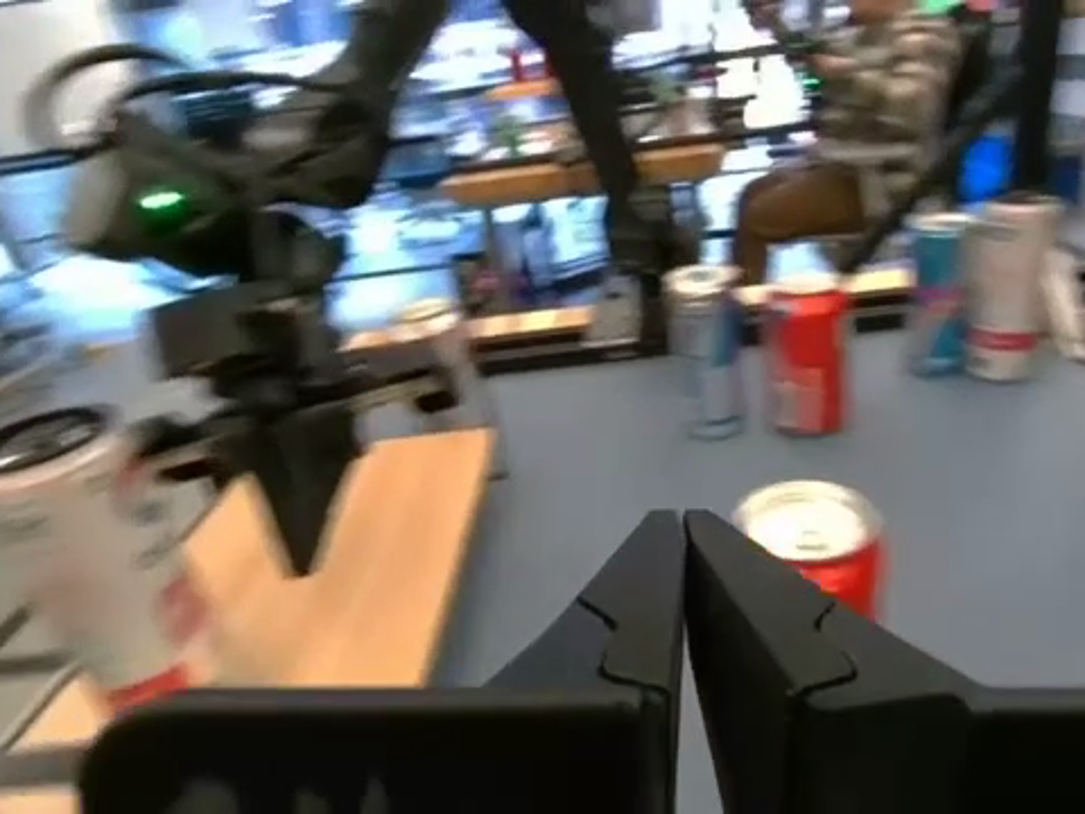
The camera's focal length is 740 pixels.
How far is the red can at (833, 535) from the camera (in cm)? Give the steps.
True size ≈ 6.1 cm
Edges: (762, 486), (884, 571)
Apparent size = √((884 − 762)² + (571 − 486)²) = 149 px
Distance from the camera = focal length × true size / apparent size = 740 × 6.1 / 149 = 30.3 cm
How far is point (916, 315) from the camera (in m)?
0.65
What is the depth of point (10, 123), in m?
3.75
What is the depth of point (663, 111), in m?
2.13
